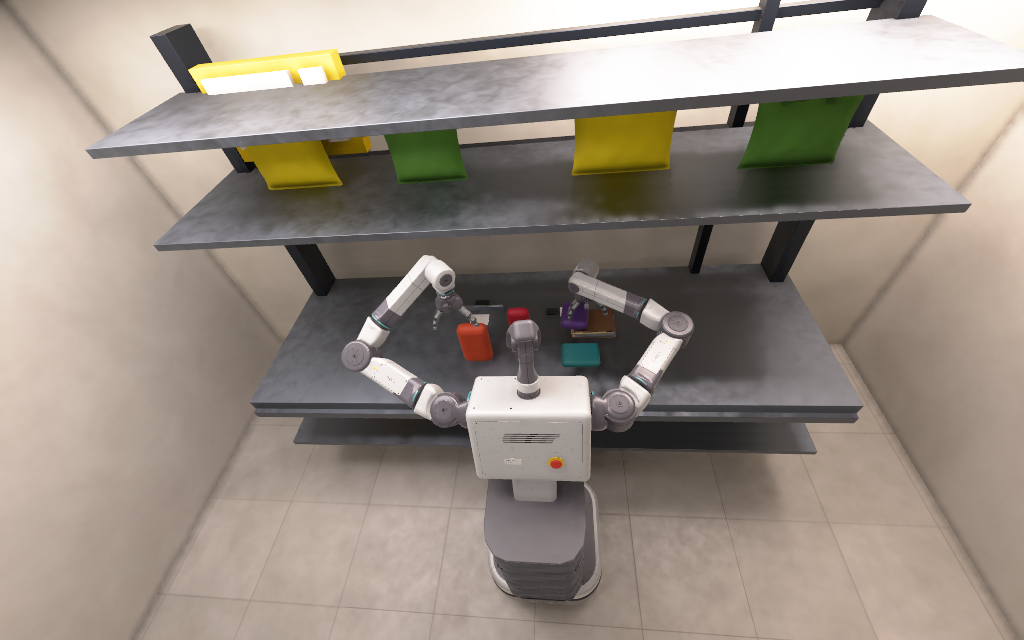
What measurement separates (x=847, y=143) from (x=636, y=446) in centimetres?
136.8

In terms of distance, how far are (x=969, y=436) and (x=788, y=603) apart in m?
1.047

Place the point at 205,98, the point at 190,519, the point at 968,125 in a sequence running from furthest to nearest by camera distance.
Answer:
the point at 190,519 → the point at 968,125 → the point at 205,98

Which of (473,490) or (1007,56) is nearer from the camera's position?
(1007,56)

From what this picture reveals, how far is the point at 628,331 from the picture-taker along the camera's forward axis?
181.9 centimetres

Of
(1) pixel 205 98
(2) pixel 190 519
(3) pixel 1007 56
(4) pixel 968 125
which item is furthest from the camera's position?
(2) pixel 190 519

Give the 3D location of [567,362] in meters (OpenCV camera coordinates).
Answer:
(0.231, 0.177, 1.701)

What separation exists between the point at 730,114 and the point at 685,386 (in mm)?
1033

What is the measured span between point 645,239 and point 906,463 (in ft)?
5.588

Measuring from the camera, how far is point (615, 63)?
118.5 cm

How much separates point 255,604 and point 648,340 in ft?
7.210

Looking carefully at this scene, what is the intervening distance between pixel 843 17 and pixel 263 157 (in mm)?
2008

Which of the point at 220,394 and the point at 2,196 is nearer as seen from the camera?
the point at 2,196

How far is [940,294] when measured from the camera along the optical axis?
72.90 inches

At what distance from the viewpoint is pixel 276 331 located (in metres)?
2.842

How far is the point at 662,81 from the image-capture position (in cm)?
105.4

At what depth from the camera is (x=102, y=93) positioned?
171.0 cm

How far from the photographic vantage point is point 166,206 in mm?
2086

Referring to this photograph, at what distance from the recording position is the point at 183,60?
139.8 cm

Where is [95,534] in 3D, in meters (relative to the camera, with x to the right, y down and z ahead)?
(-1.780, 0.917, 1.743)

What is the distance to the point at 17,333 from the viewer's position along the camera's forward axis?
59.39 inches

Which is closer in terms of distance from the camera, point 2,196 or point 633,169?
point 633,169

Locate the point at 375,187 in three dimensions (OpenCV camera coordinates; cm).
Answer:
(-49.5, -48.1, 148.1)
